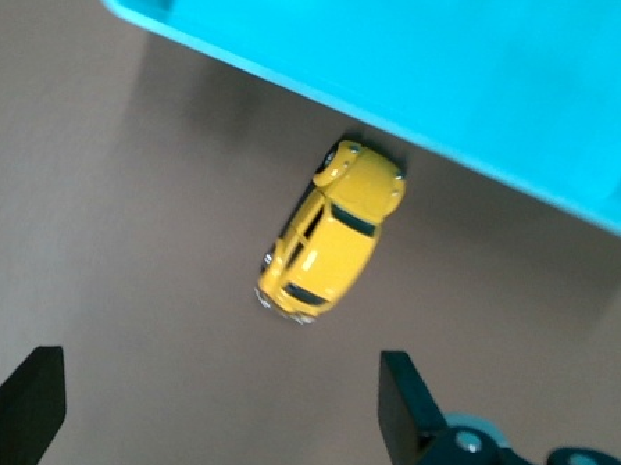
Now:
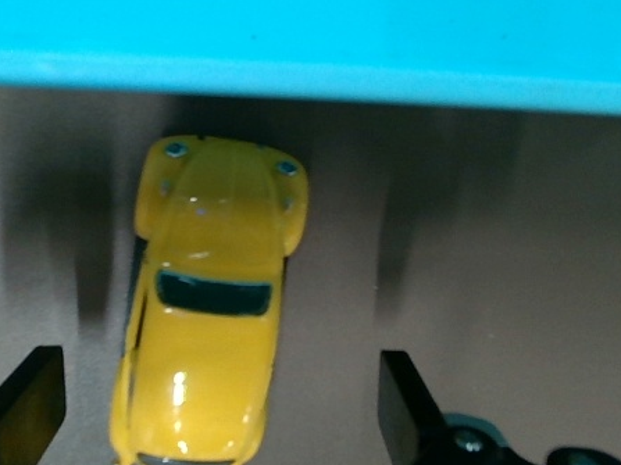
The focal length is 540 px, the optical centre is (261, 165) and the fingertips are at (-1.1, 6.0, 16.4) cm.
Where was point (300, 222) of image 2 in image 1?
[395, 203]
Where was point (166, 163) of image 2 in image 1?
[348, 154]
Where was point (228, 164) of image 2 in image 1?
[374, 164]
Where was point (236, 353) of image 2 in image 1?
[354, 249]
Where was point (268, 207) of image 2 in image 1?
[385, 191]
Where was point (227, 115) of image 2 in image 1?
[376, 137]
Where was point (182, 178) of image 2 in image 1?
[355, 164]
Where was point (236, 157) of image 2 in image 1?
[377, 162]
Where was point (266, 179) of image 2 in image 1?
[387, 178]
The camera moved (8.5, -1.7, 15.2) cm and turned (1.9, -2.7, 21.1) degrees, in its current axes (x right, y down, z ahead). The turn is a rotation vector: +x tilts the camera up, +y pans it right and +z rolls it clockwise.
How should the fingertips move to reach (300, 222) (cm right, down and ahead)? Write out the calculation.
In image 1: (395, 203)
Lens distortion: small
Without the rotation = (395, 203) rotated by (-1.9, 2.7, -21.1) degrees = (430, 165)
Parallax in x = 430 − 300 = 130 px
Pixels from centre = 430 − 261 = 169 px
Depth = (focal length × move right − pixels from centre × move ahead) / parallax = (540 × 8.5 − 169 × 15.2) / 130 = (4590 − 2568.8) / 130 = 2021.2 / 130 = 15.5 cm
Right of the camera = (x − centre x) × depth / focal length = (300 − 261) × 15.5 / 540 = 1.1 cm
Down from the camera = (y − centre y) × depth / focal length = (222 − 165) × 15.5 / 540 = 1.6 cm
Offset = (right, down, depth) − fingertips = (1.1, 1.6, 15.5) − (-1.1, 6.0, 16.4) = (2.2, -4.4, -0.9) cm
If I closed now, would that point be between the fingertips? no
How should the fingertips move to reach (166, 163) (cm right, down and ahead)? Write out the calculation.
In image 1: (348, 154)
Lens distortion: small
Without the rotation = (348, 154) rotated by (-1.9, 2.7, -21.1) degrees = (367, 136)
Parallax in x = 367 − 166 = 201 px
Pixels from centre = 367 − 261 = 106 px
Depth = (focal length × move right − pixels from centre × move ahead) / parallax = (540 × 8.5 − 106 × 15.2) / 201 = (4590 − 1611.2) / 201 = 2978.8 / 201 = 14.8 cm
Right of the camera = (x − centre x) × depth / focal length = (166 − 261) × 14.8 / 540 = -2.6 cm
Down from the camera = (y − centre y) × depth / focal length = (163 − 165) × 14.8 / 540 = -0.1 cm
Offset = (right, down, depth) − fingertips = (-2.6, -0.1, 14.8) − (-1.1, 6.0, 16.4) = (-1.5, -6.1, -1.6) cm
If I closed now, would that point be between the fingertips? no
